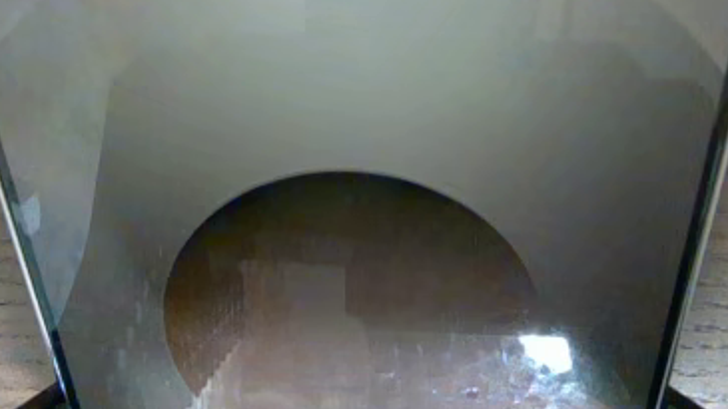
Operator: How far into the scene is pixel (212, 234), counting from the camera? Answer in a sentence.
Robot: The camera sees pixel (212, 234) at a depth of 7.4cm.
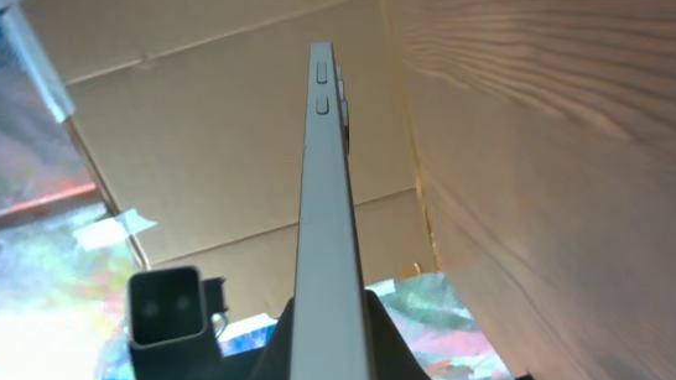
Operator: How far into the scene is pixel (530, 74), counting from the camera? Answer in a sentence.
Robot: The camera sees pixel (530, 74) at a depth of 33.7cm.
